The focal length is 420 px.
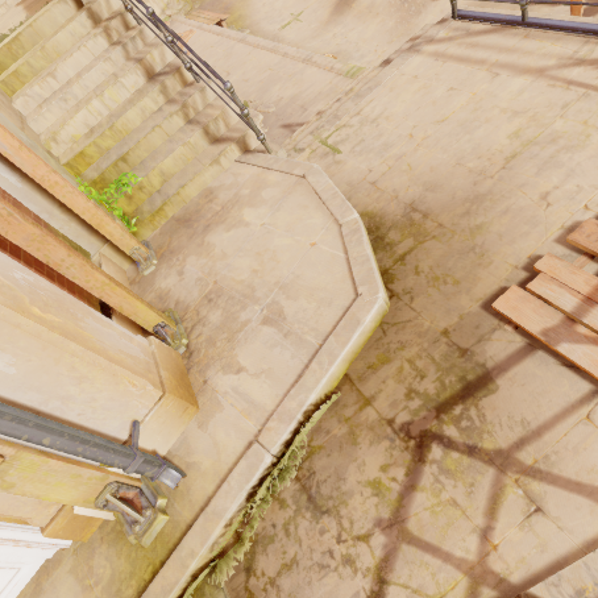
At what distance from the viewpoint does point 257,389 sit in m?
3.54

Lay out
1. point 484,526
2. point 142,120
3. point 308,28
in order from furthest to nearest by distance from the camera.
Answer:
1. point 308,28
2. point 142,120
3. point 484,526

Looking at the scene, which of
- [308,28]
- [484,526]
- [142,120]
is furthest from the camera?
[308,28]

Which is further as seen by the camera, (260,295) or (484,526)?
(260,295)

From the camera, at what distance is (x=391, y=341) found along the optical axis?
11.1ft

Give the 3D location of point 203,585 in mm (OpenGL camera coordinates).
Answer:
(-669, -2028, -3003)

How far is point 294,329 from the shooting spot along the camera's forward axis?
3.70 metres

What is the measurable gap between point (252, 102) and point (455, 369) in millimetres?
8943

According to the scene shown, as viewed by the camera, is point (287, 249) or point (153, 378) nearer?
point (153, 378)

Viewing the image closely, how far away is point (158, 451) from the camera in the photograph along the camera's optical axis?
3565mm

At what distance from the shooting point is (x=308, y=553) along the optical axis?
2833 mm

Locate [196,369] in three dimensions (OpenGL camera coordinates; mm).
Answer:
(-947, -660, -3992)

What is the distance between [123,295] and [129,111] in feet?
11.4

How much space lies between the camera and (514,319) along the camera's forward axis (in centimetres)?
297

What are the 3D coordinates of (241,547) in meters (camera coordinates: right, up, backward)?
(-0.40, -1.78, -3.02)

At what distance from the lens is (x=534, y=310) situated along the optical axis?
294 cm

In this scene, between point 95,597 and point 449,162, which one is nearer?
point 95,597

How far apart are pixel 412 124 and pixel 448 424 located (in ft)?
11.2

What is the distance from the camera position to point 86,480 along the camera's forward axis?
3.12 meters

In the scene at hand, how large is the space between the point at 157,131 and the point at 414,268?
422cm

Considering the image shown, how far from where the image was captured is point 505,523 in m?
2.41

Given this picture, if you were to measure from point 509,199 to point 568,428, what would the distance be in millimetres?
1990

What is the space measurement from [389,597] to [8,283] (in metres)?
3.01
